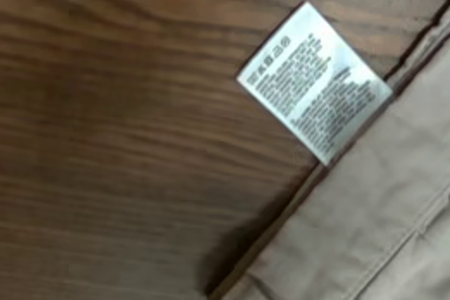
How far does the white label lie from the point of view of this shot? -> 20.3 centimeters
the white label broader than 9 centimeters
Write 1 for yes and 0 for no. -> 0
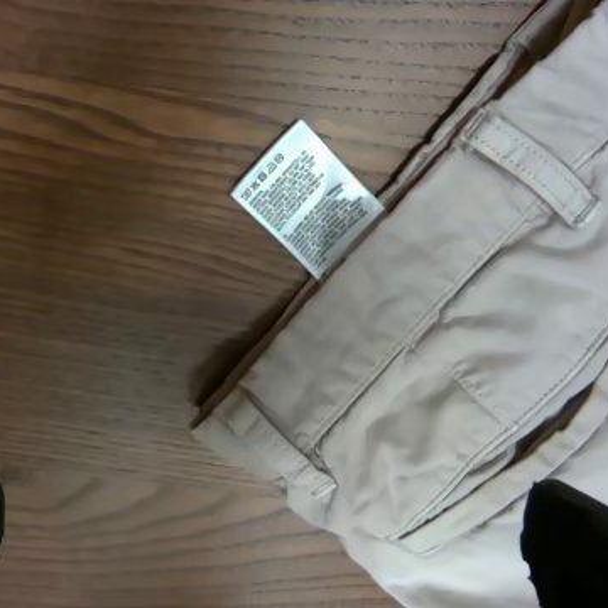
How far does the cloth at pixel column 553, row 330 lie from the point of view of this shot? -> 22.5 centimeters
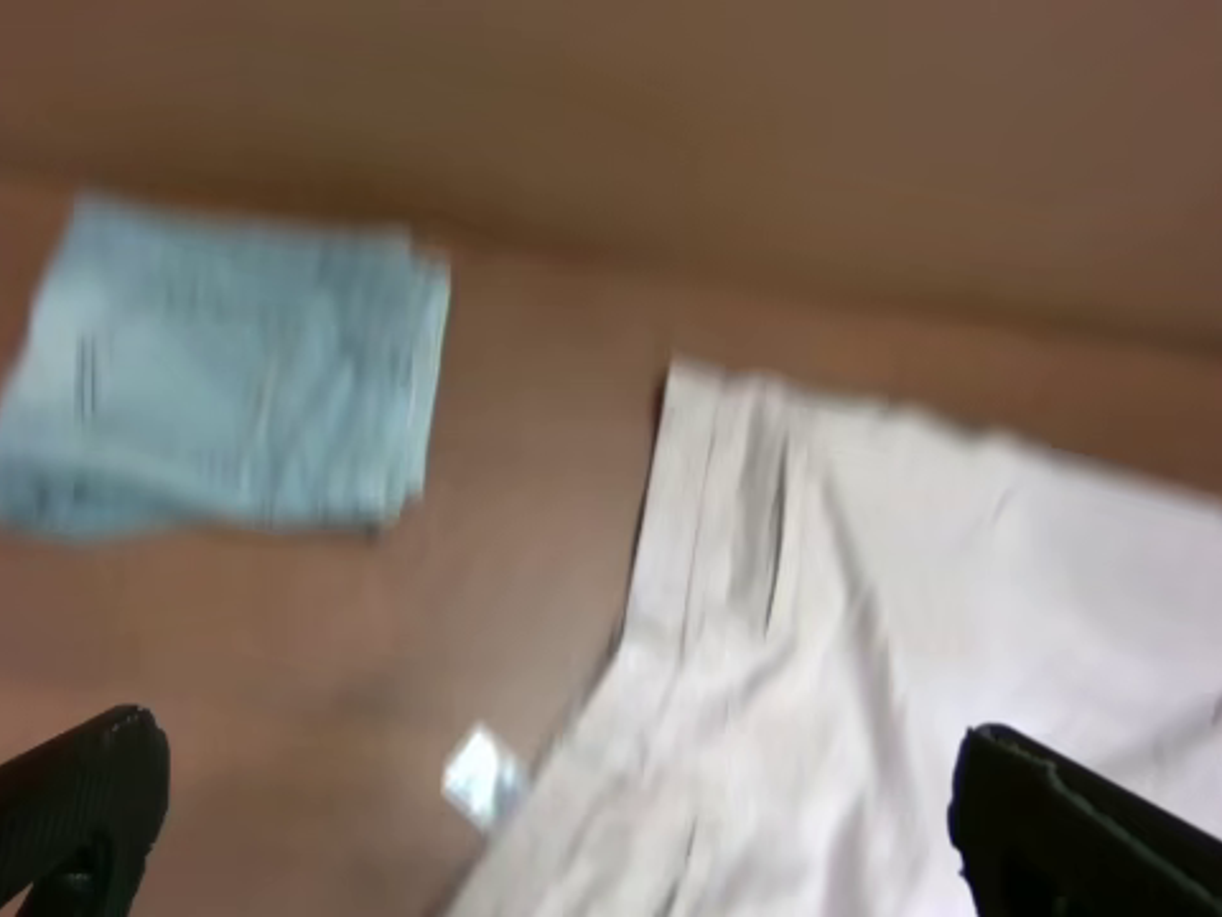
How far does the cloth at pixel column 220, row 390 lie from the point of view of this shot? -> 55.1 centimeters
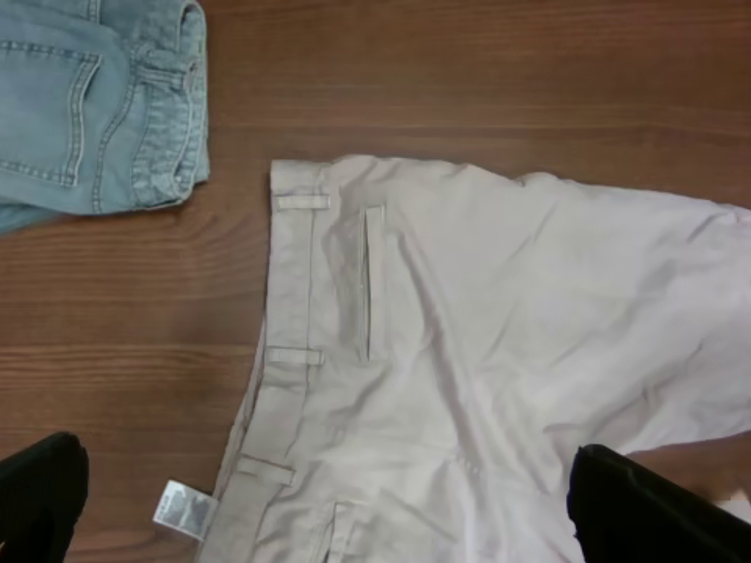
How far does the tag at pixel column 185, row 509 lie from the point of view of this shot? -> 44.7 centimeters
